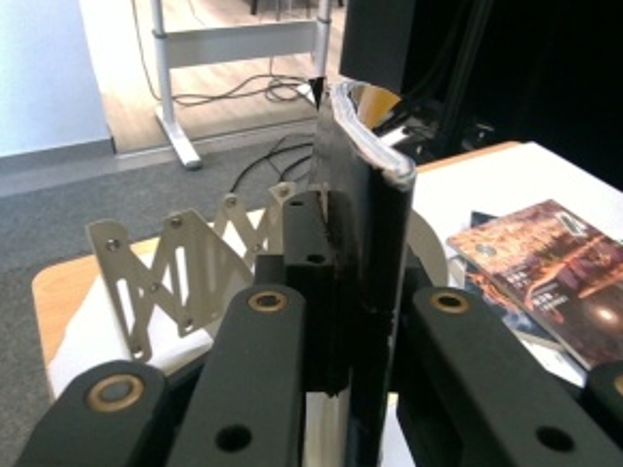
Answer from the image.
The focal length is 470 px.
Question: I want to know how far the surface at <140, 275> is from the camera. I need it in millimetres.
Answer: Around 333 mm

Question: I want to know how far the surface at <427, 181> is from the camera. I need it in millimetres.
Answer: Around 669 mm

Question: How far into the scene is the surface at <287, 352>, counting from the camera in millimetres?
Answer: Around 63 mm

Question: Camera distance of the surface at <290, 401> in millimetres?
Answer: Around 54 mm

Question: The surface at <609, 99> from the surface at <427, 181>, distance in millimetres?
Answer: Around 1149 mm

